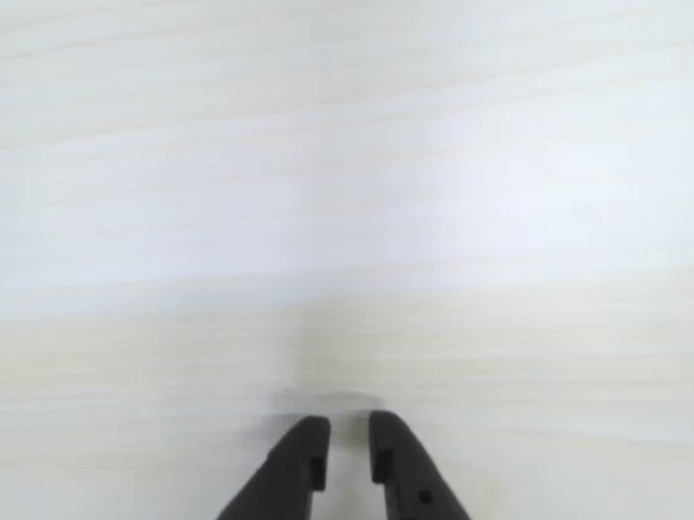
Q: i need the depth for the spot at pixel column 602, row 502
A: ~12.2 cm
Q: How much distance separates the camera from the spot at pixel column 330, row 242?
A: ~12.7 cm
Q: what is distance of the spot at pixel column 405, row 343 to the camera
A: ~12.5 cm
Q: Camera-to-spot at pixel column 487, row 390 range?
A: ~12.4 cm
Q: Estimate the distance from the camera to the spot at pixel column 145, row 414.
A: ~12.3 cm
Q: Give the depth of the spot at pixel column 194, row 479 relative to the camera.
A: ~12.3 cm
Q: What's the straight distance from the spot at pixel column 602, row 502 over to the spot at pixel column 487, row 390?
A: ~4.1 cm
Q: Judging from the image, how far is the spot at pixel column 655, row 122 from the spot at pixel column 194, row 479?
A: ~16.0 cm
